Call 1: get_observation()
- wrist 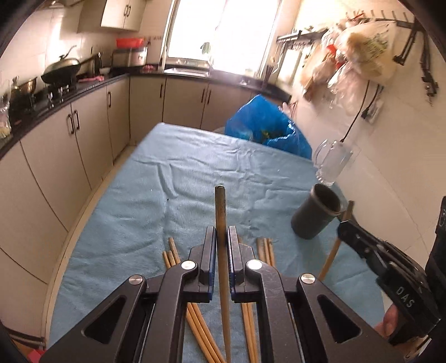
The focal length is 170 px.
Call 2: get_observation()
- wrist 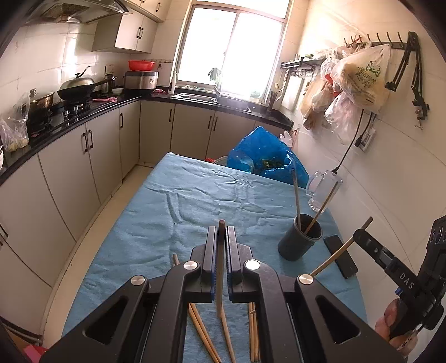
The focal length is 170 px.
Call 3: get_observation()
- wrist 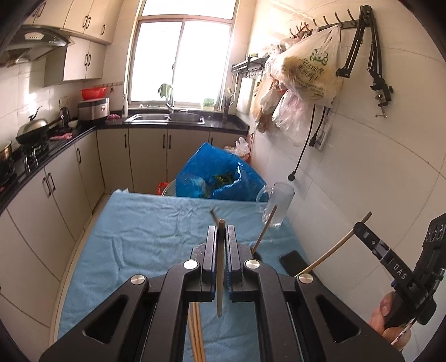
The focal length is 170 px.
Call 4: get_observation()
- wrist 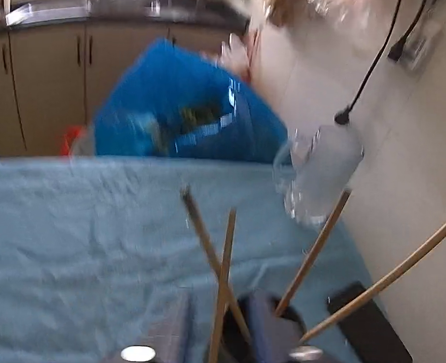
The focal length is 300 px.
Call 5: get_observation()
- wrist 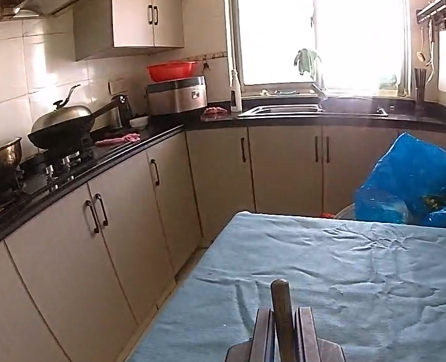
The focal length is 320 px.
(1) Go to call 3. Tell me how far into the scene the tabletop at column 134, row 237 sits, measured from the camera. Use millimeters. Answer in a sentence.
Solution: The tabletop at column 134, row 237 lies at roughly 454mm from the camera.
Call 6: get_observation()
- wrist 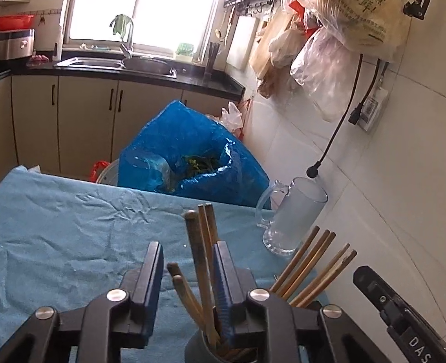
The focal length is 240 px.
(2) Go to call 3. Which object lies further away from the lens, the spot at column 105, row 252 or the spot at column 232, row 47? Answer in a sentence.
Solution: Of the spot at column 105, row 252 and the spot at column 232, row 47, the more remote from the camera is the spot at column 232, row 47.
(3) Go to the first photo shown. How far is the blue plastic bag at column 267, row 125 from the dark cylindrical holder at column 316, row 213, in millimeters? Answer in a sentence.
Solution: The dark cylindrical holder at column 316, row 213 lies at a distance from the blue plastic bag at column 267, row 125 of about 653mm.
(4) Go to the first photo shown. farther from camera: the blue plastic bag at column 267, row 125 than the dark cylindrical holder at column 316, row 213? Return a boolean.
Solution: True
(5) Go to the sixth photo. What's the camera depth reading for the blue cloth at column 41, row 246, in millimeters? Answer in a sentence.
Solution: Looking through the camera, the blue cloth at column 41, row 246 is about 303mm away.
